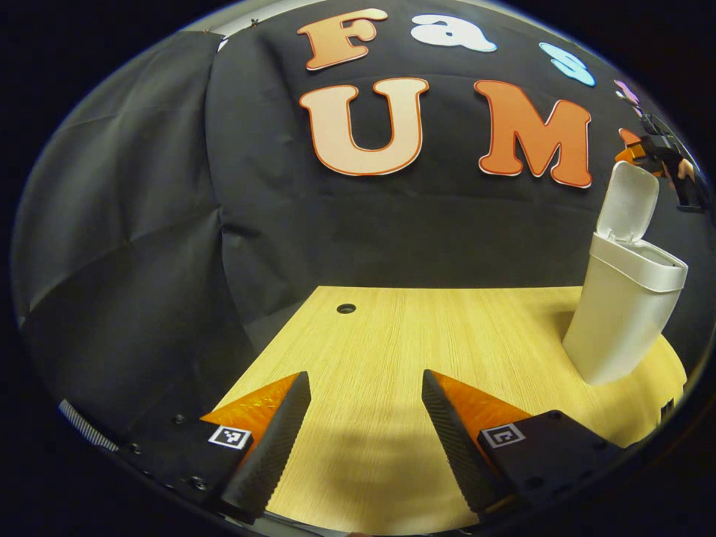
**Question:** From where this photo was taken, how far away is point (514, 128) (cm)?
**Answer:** 42.3 cm

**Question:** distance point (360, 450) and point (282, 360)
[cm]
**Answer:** 27.9 cm

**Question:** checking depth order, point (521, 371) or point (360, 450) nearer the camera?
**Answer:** point (360, 450)

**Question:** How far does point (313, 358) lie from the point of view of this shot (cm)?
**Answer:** 47.1 cm

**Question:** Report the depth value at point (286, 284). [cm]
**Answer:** 72.9 cm

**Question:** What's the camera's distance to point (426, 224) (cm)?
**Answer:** 61.8 cm

